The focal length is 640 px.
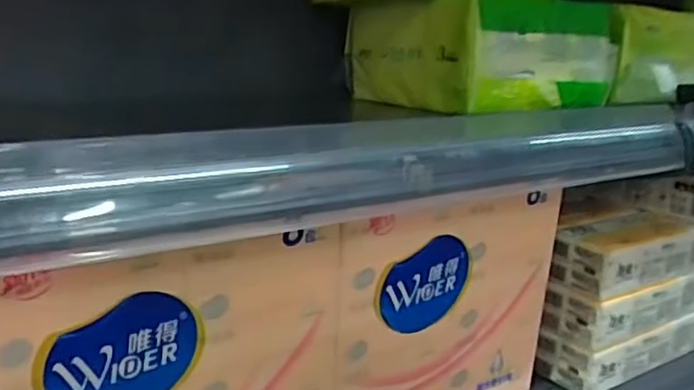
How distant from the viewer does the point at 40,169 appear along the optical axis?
0.942ft

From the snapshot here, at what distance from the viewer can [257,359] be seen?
0.46 meters

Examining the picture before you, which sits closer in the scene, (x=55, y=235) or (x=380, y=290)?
(x=55, y=235)

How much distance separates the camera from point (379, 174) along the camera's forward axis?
0.39 metres

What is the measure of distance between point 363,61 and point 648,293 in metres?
0.39

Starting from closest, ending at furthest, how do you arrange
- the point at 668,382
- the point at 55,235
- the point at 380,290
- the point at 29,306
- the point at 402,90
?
the point at 55,235 < the point at 29,306 < the point at 380,290 < the point at 402,90 < the point at 668,382

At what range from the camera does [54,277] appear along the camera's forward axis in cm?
36.7

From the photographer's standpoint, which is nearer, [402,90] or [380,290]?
[380,290]

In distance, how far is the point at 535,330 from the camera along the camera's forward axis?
65.7cm

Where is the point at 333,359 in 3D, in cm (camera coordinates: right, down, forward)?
(-1.1, 13.0, 50.5)

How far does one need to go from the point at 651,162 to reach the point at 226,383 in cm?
39.1

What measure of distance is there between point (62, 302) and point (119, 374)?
64 millimetres

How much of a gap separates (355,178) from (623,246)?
37.8 cm

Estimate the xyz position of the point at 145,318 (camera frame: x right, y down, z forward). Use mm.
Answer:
(-129, 79, 407)

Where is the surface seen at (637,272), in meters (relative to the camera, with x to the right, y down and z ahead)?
(0.293, 0.078, 0.664)

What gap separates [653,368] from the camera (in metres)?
0.73

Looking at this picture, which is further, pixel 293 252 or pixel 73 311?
pixel 293 252

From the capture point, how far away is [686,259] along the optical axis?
734mm

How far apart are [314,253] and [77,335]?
170mm

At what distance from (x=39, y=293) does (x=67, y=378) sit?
0.194 ft

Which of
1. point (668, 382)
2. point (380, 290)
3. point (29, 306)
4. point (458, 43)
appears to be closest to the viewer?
point (29, 306)

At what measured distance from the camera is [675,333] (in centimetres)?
75.4

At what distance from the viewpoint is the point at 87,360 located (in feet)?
1.28
